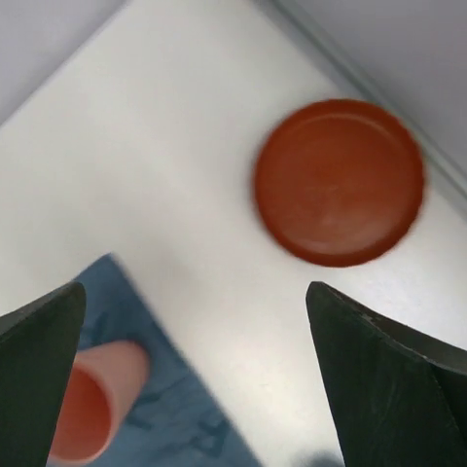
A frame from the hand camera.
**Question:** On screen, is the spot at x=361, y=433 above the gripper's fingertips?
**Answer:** no

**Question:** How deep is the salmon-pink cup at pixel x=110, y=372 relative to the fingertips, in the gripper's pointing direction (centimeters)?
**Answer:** 4.0 centimeters

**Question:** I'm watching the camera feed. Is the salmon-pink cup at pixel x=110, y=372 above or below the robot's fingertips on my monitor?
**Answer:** below

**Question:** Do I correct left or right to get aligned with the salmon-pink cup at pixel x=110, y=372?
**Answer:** left

